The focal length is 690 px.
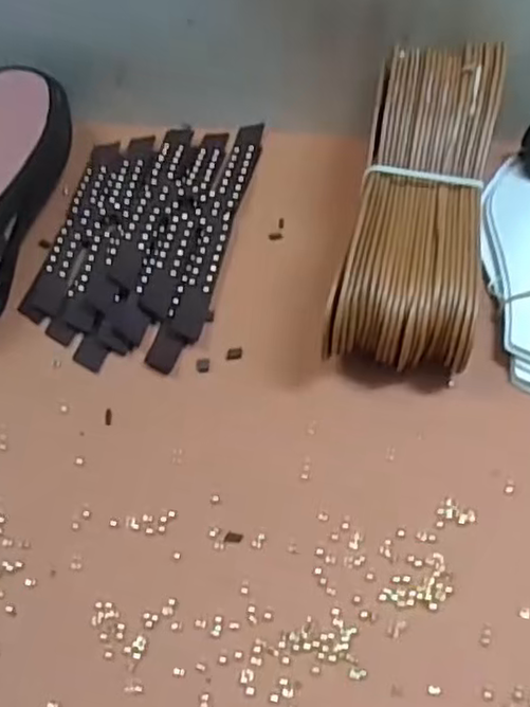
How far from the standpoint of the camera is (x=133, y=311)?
0.431m

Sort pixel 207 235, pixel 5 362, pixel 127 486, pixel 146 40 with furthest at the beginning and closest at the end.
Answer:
pixel 146 40, pixel 207 235, pixel 5 362, pixel 127 486

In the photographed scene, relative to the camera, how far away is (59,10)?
2.068ft

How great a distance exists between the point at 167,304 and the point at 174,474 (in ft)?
0.389

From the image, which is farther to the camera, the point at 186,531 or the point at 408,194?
the point at 408,194

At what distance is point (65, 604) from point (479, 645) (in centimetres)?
19.7

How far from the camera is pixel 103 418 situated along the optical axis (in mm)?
393

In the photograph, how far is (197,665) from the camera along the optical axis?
314 mm

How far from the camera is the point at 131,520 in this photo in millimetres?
355

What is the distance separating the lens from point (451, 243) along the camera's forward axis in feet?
1.358

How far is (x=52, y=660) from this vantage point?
1.020ft

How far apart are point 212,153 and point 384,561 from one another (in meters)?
0.322

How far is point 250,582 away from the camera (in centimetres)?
33.9

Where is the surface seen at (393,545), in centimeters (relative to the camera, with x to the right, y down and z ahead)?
(6.5, 9.8, 35.5)

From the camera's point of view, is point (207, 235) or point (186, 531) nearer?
point (186, 531)

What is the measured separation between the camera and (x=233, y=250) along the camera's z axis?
0.472 metres

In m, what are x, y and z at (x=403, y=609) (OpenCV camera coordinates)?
(0.066, 0.123, 0.335)

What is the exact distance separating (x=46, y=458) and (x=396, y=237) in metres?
0.235

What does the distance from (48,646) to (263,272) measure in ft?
0.860

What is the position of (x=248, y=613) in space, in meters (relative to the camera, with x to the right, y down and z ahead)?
(-0.008, 0.125, 0.330)

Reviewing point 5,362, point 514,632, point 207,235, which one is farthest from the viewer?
point 207,235

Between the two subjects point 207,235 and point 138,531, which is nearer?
point 138,531

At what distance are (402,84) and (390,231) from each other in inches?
4.46
